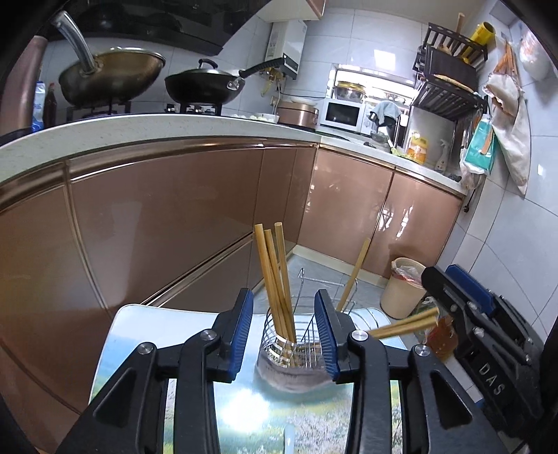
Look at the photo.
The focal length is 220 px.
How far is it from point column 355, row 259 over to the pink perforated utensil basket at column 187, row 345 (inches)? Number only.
can't see any pink perforated utensil basket

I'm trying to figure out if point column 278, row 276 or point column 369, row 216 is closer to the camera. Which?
point column 278, row 276

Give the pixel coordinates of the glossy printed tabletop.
column 244, row 412

